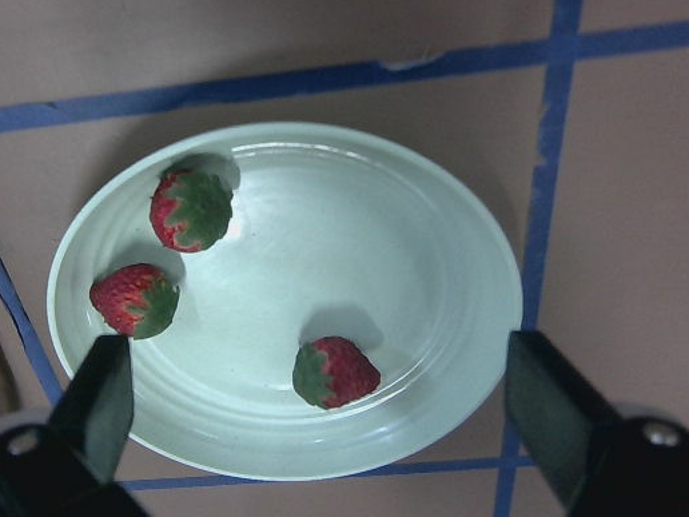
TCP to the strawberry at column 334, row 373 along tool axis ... 4.3 inches
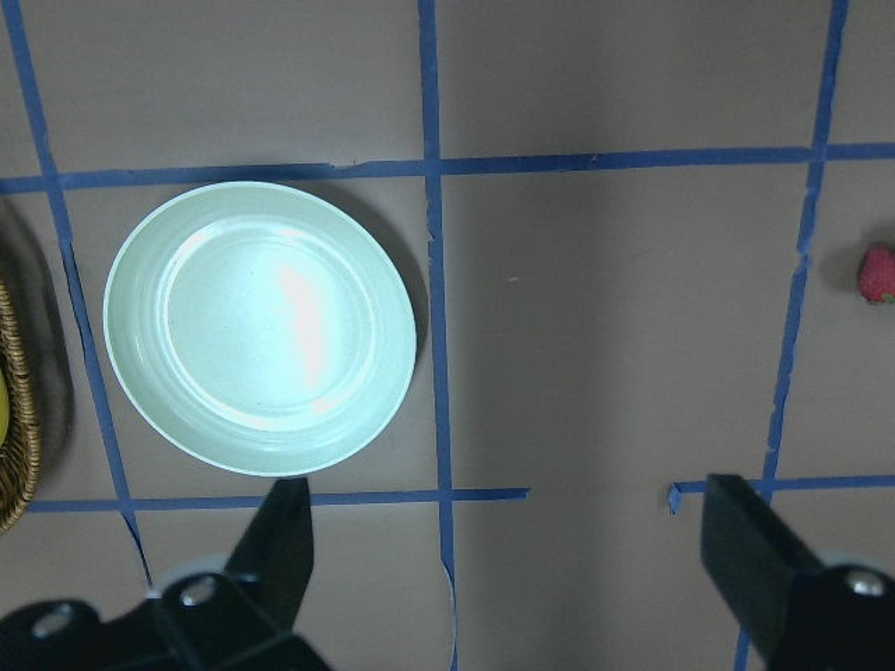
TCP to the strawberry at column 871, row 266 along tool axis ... 10.6 inches
